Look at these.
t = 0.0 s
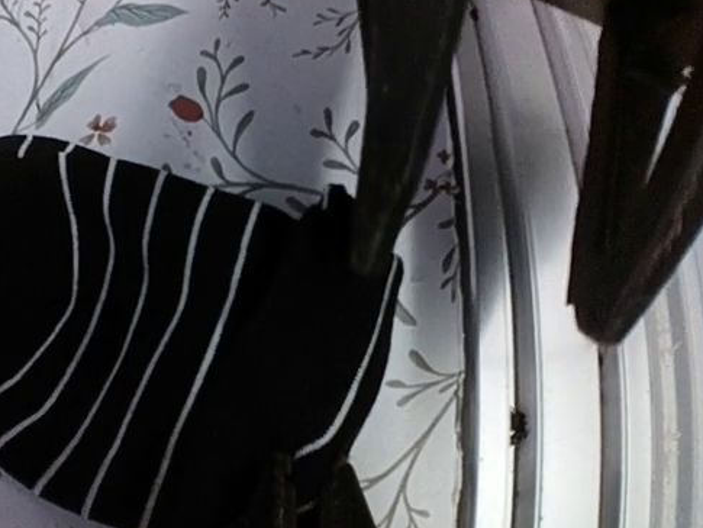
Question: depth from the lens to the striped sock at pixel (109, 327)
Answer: 10.2 centimetres

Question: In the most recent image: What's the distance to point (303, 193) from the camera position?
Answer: 12.5 centimetres

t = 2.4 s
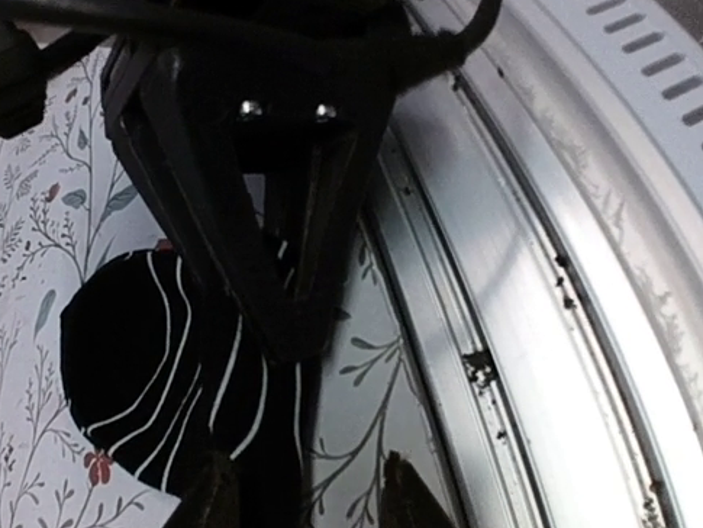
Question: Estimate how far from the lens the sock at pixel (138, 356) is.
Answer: 16.0 centimetres

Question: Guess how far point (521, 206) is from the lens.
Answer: 13.6 centimetres

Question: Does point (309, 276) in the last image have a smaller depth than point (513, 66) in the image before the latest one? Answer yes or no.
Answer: yes

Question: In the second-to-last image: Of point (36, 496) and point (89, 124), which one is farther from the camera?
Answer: point (89, 124)

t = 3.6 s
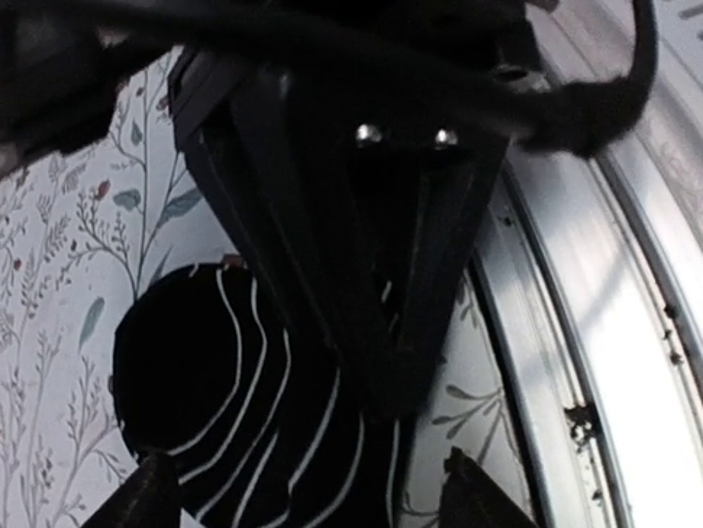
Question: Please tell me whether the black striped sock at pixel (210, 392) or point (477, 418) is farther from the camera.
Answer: the black striped sock at pixel (210, 392)

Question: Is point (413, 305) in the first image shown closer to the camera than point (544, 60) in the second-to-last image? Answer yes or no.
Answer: yes

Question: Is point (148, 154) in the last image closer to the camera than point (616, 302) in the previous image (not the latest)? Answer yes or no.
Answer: no

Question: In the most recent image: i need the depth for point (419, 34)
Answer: 8.9 centimetres

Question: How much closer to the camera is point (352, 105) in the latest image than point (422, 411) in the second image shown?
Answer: 4.0 centimetres

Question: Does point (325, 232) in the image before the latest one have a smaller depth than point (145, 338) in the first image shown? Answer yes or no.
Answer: no

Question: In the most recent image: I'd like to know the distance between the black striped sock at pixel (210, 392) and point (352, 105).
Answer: 10.2 centimetres

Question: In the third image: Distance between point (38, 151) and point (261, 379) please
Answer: 8.9 centimetres

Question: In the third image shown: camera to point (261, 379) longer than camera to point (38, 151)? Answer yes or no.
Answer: yes

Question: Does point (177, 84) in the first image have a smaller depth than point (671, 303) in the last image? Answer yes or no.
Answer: no

